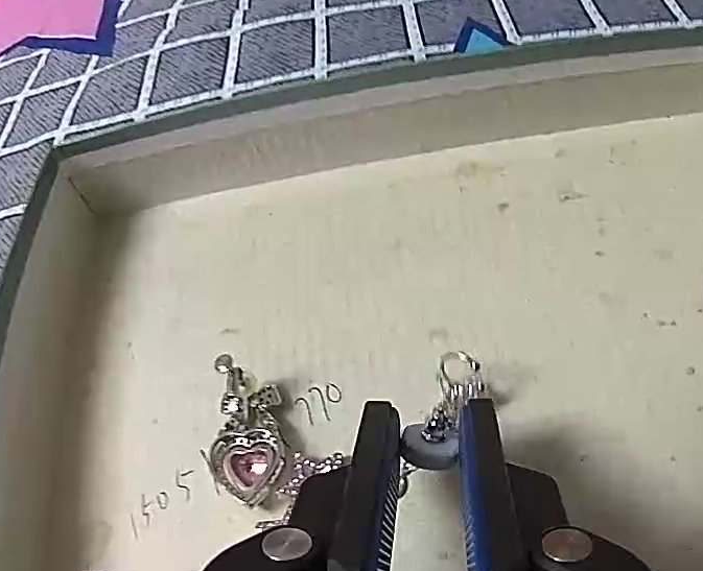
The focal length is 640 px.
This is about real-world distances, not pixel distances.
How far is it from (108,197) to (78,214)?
1.2cm

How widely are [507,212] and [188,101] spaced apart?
0.480ft

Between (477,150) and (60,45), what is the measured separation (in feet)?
0.827

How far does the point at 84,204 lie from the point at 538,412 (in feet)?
0.513

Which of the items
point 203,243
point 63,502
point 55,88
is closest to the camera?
point 63,502

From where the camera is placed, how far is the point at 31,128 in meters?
0.270

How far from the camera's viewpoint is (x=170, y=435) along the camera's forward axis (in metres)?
0.162

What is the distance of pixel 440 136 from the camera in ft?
0.654

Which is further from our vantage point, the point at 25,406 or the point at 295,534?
the point at 25,406

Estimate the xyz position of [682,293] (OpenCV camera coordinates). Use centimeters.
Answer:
(8.8, 0.3, 15.7)

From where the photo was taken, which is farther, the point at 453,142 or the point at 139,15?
the point at 139,15

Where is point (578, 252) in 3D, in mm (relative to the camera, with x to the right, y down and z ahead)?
(63, -9, 171)

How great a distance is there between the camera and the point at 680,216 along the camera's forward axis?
0.171 meters

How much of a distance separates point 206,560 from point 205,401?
0.043 m

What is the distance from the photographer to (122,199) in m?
0.208

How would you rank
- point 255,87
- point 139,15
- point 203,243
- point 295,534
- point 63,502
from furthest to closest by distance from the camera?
point 139,15 → point 255,87 → point 203,243 → point 63,502 → point 295,534

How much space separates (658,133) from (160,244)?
0.168m

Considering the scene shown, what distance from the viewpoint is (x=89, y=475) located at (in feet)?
0.519

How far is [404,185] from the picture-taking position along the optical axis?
197mm

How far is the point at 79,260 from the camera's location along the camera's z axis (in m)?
0.196

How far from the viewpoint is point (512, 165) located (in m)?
0.195

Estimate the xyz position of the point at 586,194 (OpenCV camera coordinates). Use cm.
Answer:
(7.0, -2.7, 18.3)

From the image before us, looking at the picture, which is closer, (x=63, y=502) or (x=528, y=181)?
(x=63, y=502)
